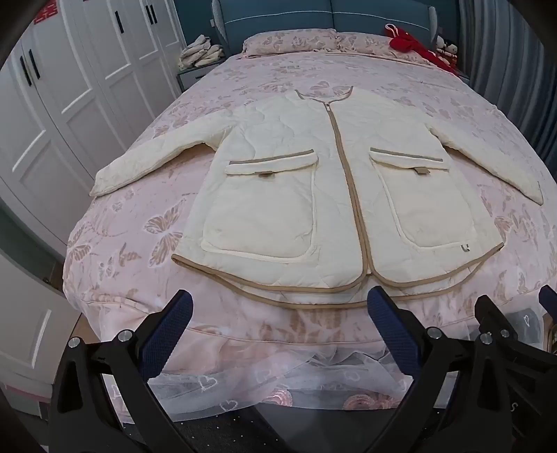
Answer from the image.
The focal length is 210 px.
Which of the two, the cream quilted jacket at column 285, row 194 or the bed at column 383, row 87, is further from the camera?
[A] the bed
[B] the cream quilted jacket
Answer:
A
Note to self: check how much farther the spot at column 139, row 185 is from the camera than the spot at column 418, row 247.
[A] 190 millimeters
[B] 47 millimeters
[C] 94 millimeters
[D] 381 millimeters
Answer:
A
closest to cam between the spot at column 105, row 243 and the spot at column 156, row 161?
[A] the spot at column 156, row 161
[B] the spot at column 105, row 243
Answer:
B
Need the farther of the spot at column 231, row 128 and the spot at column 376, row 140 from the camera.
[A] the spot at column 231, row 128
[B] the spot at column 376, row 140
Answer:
A
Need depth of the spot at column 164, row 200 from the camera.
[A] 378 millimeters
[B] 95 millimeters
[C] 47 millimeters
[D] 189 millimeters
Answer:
A
